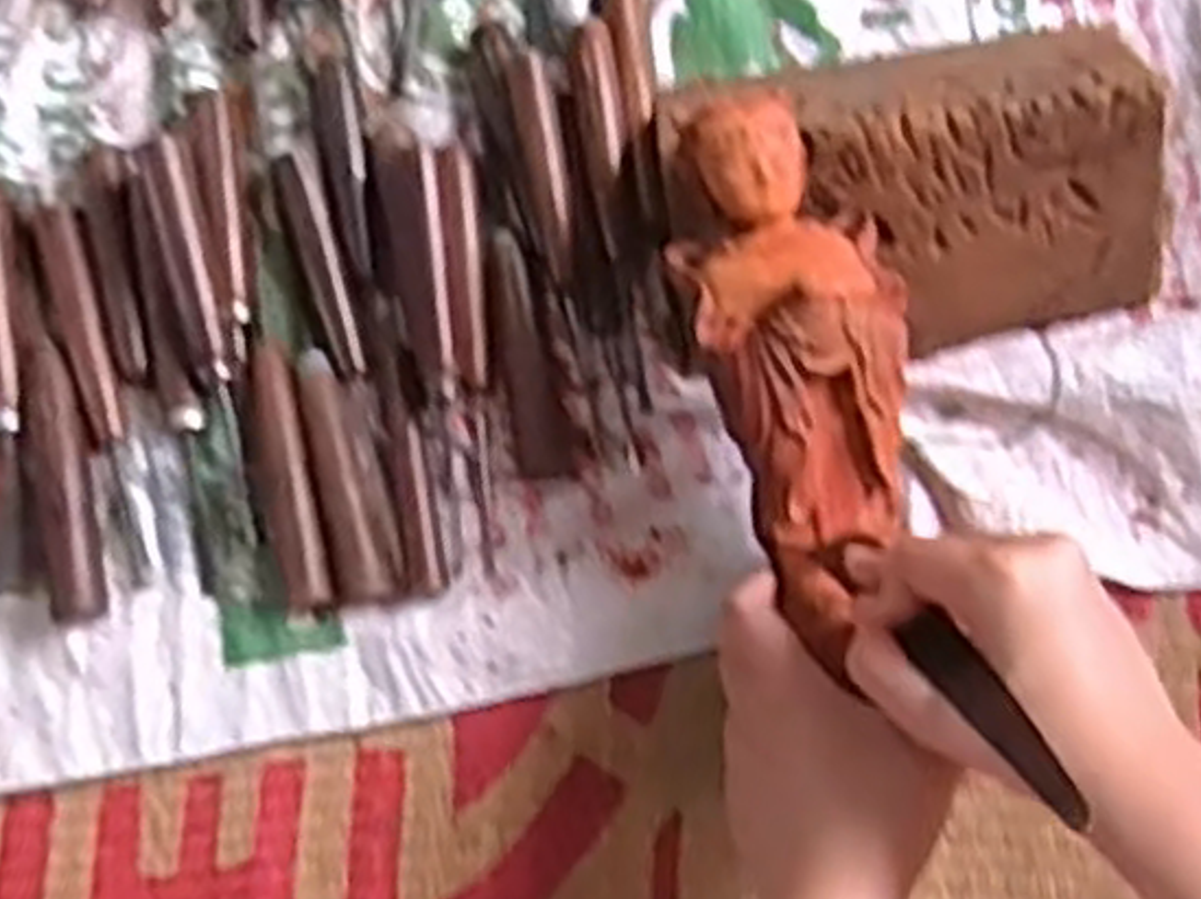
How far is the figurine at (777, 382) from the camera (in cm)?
57.3
